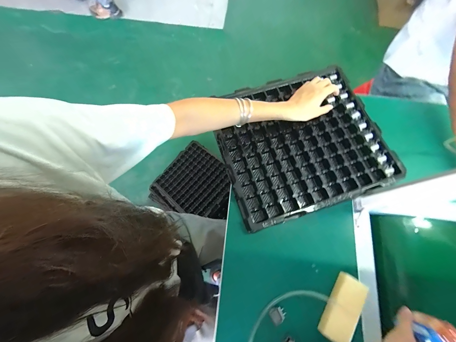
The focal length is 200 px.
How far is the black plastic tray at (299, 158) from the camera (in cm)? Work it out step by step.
Opposite edges: (230, 179), (379, 128)
Actual span: about 40.7 cm
Apparent span = sqrt((379 - 230)^2 + (179 - 128)^2) = 157 px
Distance from the camera = focal length * actual span / apparent span = 200 * 40.7 / 157 = 51.8 cm
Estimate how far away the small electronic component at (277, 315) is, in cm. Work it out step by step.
Opposite edges: (272, 307), (282, 323)
Actual span: about 3.6 cm
Apparent span = sqrt((282 - 272)^2 + (323 - 307)^2) = 19 px
Distance from the camera = focal length * actual span / apparent span = 200 * 3.6 / 19 = 37.9 cm
